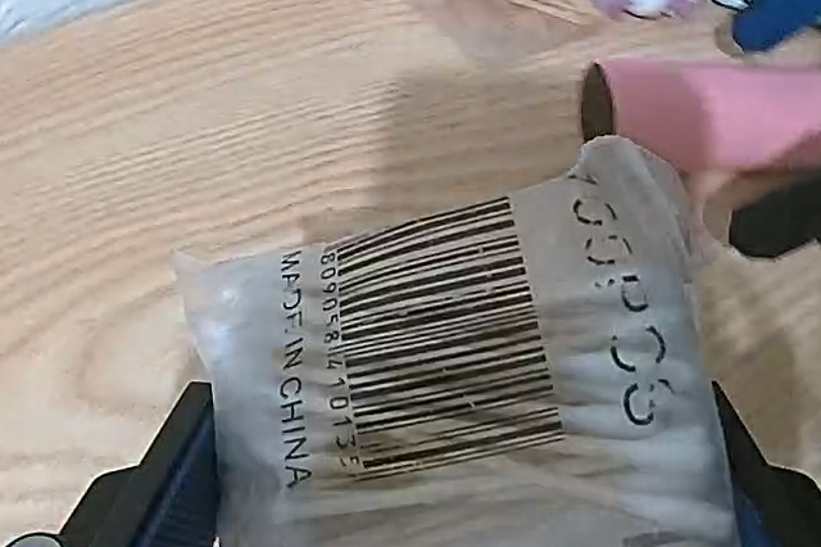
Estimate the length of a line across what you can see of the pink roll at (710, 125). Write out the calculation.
True size ≈ 3.4 cm
Opposite edges: (709, 172), (713, 61)
Size in pixels = sqrt((713 - 709)^2 + (172 - 61)^2) = 111 px
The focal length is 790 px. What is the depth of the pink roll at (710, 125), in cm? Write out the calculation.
Distance from the camera = focal length * true size / size in pixels = 790 * 3.4 / 111 = 24.2 cm
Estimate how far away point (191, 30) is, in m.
0.26
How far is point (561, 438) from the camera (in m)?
0.10
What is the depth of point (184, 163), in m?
0.22
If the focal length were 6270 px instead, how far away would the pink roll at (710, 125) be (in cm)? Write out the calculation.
Distance from the camera = focal length * true size / size in pixels = 6270 * 3.4 / 111 = 192.1 cm
